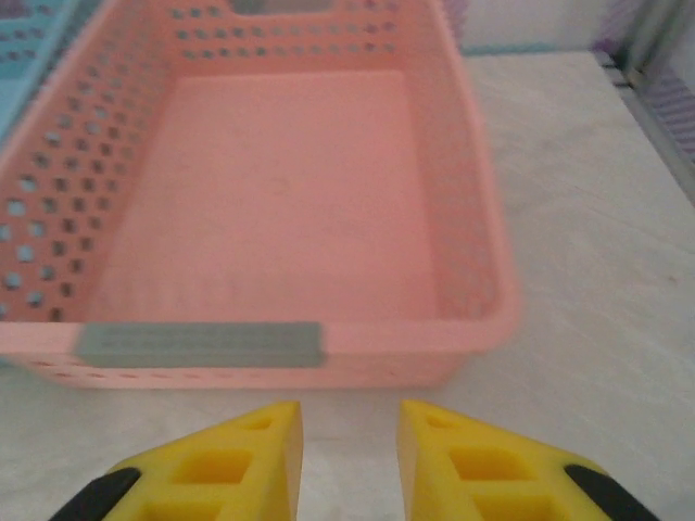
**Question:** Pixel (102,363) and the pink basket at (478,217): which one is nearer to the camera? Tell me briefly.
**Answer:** For pixel (102,363) versus the pink basket at (478,217), closer to the camera is pixel (102,363).

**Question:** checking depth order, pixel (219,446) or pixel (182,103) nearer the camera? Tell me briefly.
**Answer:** Comparing pixel (219,446) and pixel (182,103), the smaller distance from the camera belongs to pixel (219,446).

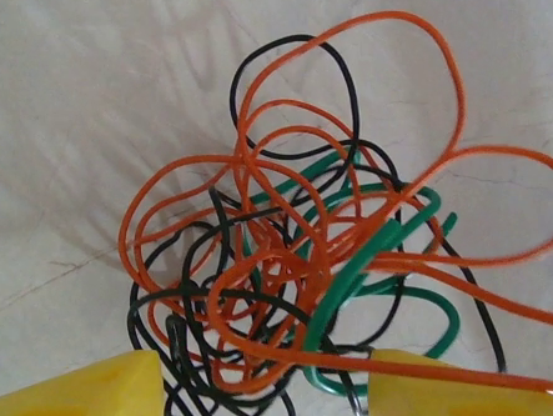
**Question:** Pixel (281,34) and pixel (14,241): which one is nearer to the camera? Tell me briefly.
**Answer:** For pixel (281,34) versus pixel (14,241), closer to the camera is pixel (14,241).

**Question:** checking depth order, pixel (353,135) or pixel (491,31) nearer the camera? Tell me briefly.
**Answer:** Comparing pixel (353,135) and pixel (491,31), the smaller distance from the camera belongs to pixel (353,135).

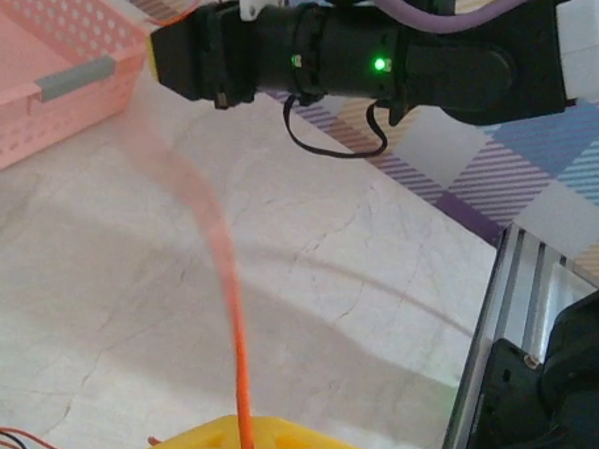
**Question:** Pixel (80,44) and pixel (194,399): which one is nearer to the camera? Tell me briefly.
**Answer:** For pixel (80,44) versus pixel (194,399), closer to the camera is pixel (194,399).

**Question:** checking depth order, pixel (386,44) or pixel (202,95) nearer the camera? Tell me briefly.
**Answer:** Comparing pixel (386,44) and pixel (202,95), the smaller distance from the camera belongs to pixel (386,44).

